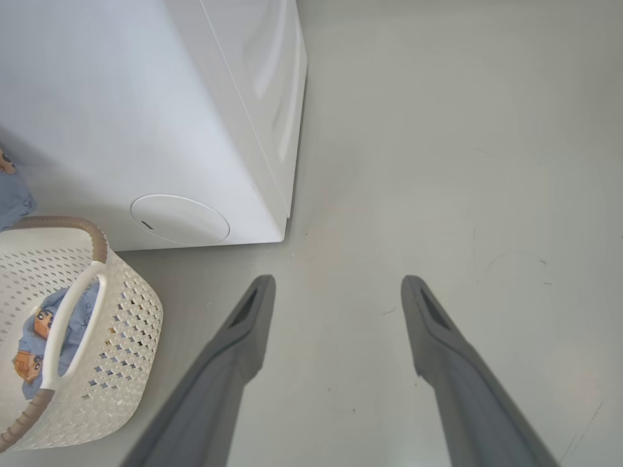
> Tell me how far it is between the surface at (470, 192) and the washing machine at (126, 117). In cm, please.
37.7 centimetres
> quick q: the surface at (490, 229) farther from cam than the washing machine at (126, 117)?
Yes
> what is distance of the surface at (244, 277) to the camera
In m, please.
0.402 metres
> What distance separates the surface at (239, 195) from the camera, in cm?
31.8 centimetres
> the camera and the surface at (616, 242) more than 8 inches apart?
Yes
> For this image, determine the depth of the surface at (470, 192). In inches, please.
15.7 inches
